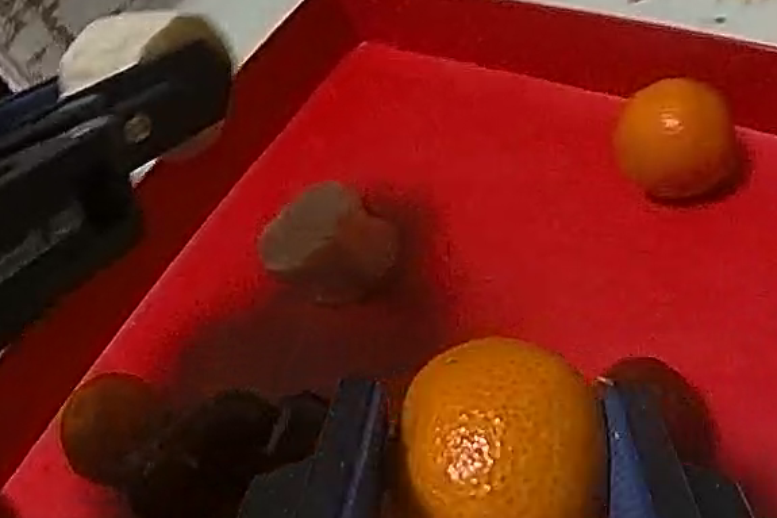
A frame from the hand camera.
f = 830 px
The true width of the small orange at pixel column 673, row 138 is 1.2 in.
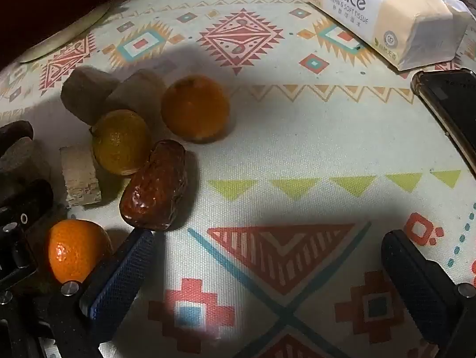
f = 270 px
The true width of the orange at pixel column 195, row 103 is 1.3 in.
